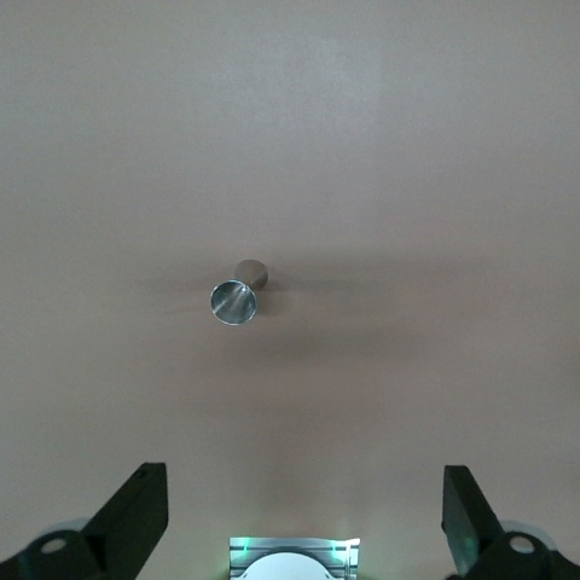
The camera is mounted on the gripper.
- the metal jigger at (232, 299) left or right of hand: left
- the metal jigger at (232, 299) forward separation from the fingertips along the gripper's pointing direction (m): 0.315
